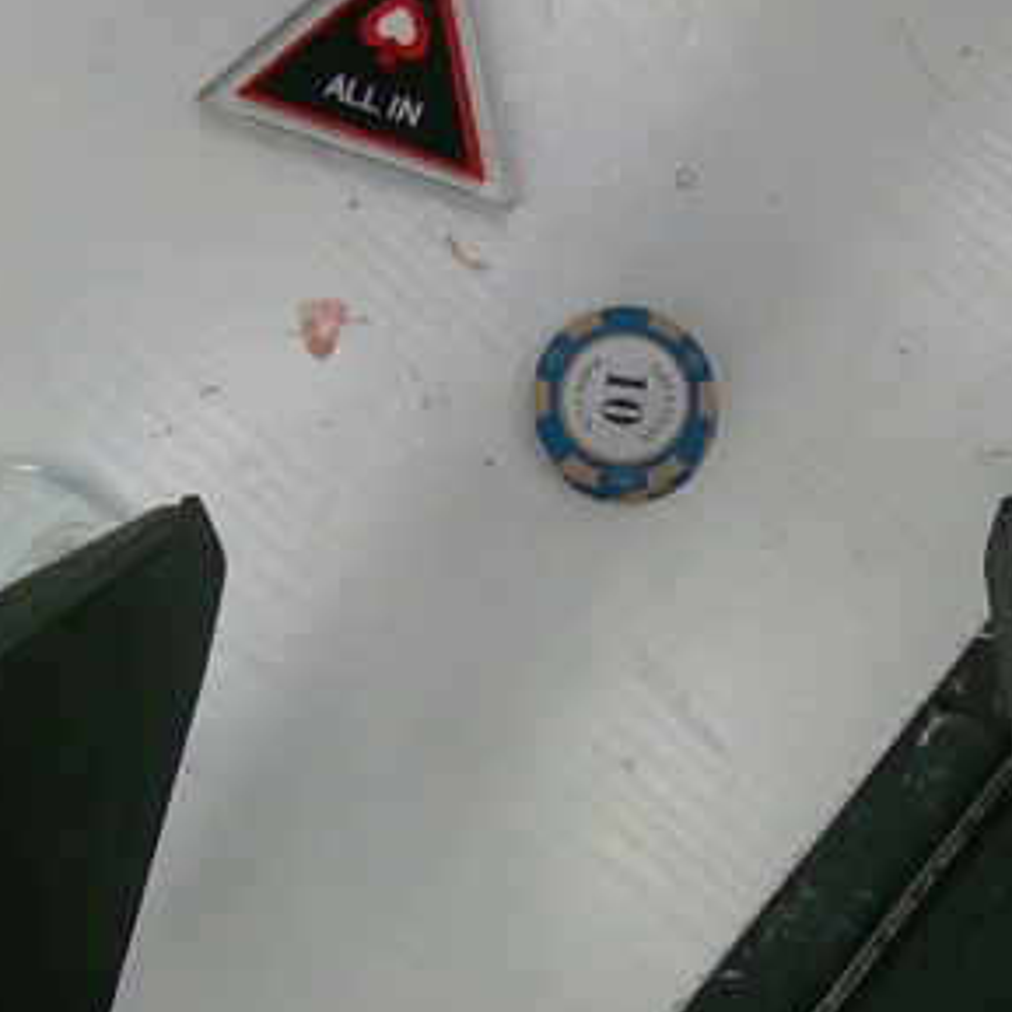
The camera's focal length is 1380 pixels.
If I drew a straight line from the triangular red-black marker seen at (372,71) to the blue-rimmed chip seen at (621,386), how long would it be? Best guess: 0.086 m.
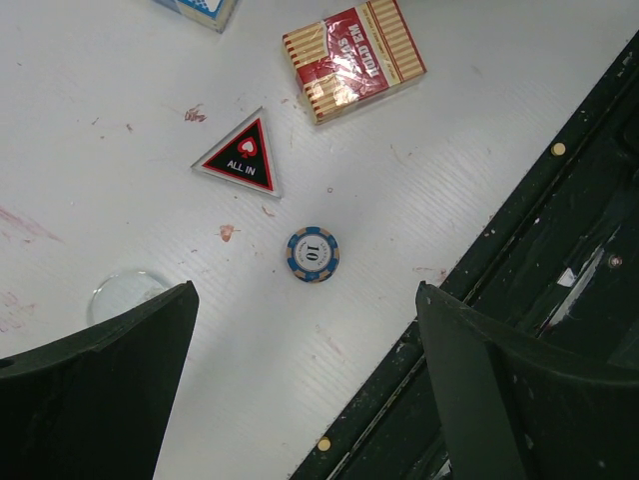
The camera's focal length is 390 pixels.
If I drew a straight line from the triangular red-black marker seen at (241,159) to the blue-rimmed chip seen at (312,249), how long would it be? Best guess: 0.086 m.
